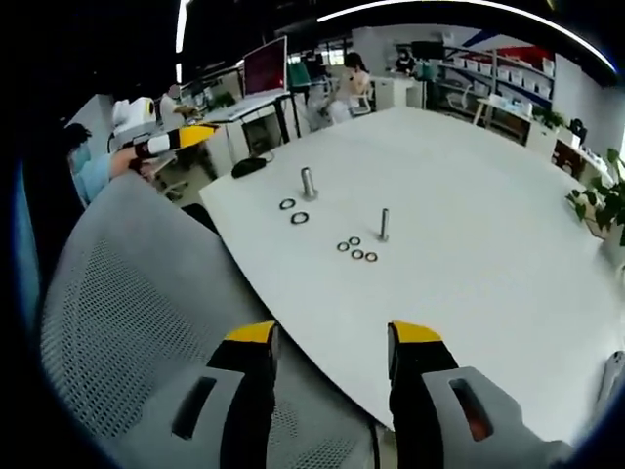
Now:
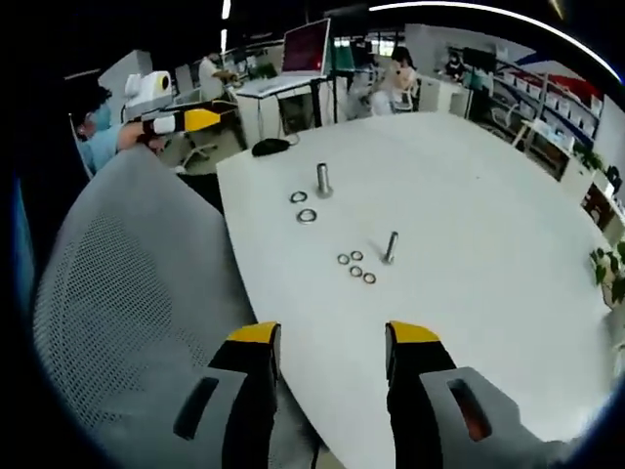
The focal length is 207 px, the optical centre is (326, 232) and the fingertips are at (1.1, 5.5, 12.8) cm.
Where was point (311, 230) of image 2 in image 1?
[305, 229]
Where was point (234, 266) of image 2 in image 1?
[241, 277]
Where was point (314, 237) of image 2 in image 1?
[310, 235]
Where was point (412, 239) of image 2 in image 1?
[400, 218]
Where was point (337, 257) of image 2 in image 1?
[337, 246]
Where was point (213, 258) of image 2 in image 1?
[218, 273]
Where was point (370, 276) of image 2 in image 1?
[371, 255]
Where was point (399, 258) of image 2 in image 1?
[393, 235]
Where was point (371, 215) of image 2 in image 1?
[358, 205]
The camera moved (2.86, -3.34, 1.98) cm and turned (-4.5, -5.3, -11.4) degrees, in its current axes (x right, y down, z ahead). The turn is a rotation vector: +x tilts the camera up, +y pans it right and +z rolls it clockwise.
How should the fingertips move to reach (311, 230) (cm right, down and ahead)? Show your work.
In image 1: (305, 229)
Lens distortion: small
With the camera's turn undone = (305, 229) rotated by (4.5, 5.3, 11.4) degrees = (327, 211)
Disparity in y = 211 - 230 = -19 px
Pixels from centre = 211 - 232 = -21 px
Depth = (focal length × move down - pixels from centre × move ahead) / disparity = (207 × (-3.34) - (-21) × 1.98) / (-19) = (-691.38 - (-41.58)) / (-19) = -649.8 / (-19) = 34.2 cm
Right of the camera = (x - centre x) × depth / focal length = (311 - 326) × 34.2 / 207 = -2.5 cm
Down from the camera = (y - centre y) × depth / focal length = (230 - 232) × 34.2 / 207 = -0.3 cm
Offset = (right, down, depth) - fingertips = (-2.5, -0.3, 34.2) - (1.1, 5.5, 12.8) = (-3.6, -5.8, 21.4) cm
Would the fingertips close on that exact spot? no
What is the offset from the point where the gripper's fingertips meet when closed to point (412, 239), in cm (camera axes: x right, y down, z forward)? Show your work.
In image 1: (400, 218)
Lens distortion: small
With the camera's turn undone = (400, 218) rotated by (4.5, 5.3, 11.4) degrees = (426, 218)
Disparity in y = 218 - 239 = -21 px
Pixels from centre = 218 - 232 = -14 px
Depth = (focal length × move down - pixels from centre × move ahead) / disparity = (207 × (-3.34) - (-14) × 1.98) / (-21) = (-691.38 - (-27.72)) / (-21) = -663.66 / (-21) = 31.6 cm
Right of the camera ≈ 13.9 cm
Down from the camera ≈ 1.2 cm
Offset = (right, down, depth) - fingertips = (13.9, 1.2, 31.6) - (1.1, 5.5, 12.8) = (12.8, -4.3, 18.8) cm
Would the fingertips close on that exact spot? no
